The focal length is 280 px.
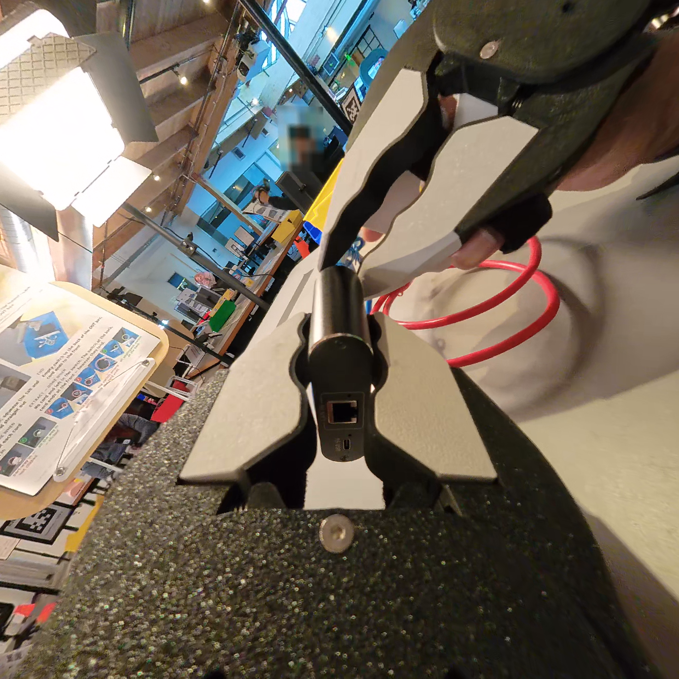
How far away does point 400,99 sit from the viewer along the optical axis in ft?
0.401

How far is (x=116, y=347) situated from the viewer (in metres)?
0.514

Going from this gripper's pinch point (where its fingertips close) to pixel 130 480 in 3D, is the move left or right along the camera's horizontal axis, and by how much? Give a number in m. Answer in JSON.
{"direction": "left", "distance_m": 0.045}

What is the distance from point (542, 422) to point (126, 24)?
15.319ft

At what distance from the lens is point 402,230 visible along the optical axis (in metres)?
0.121

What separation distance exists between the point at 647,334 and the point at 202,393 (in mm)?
193

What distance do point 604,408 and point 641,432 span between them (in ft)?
0.049

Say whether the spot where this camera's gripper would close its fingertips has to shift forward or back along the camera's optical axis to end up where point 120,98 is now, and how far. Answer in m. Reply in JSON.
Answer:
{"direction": "forward", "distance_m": 0.402}

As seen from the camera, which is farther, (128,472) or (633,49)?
(633,49)

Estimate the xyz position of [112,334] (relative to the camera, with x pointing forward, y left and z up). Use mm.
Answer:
(516, 411, 9)

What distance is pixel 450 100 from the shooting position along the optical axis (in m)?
0.132

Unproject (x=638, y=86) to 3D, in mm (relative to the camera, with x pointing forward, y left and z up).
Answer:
(108, -113, 96)

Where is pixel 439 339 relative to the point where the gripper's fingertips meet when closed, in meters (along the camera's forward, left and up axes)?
(0.090, -0.083, -0.010)

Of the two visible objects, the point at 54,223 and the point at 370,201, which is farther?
the point at 54,223

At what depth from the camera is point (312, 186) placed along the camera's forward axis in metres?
1.984

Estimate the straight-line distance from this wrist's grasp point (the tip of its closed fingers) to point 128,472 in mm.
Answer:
101

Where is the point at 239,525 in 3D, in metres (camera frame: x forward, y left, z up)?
(0.051, 0.018, -0.033)

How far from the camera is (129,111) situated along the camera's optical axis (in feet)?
1.879

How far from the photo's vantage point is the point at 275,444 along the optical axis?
2.70 inches

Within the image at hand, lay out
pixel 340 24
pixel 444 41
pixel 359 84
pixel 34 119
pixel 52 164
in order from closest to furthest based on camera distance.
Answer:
pixel 444 41, pixel 34 119, pixel 52 164, pixel 359 84, pixel 340 24

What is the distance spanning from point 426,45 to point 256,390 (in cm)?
15.5

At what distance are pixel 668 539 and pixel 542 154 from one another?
138 mm

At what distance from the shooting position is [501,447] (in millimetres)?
68

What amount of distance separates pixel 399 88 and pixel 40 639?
7.32 inches

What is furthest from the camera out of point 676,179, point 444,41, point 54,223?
point 54,223

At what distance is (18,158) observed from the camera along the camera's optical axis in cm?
47.2

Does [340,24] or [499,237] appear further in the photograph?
[340,24]
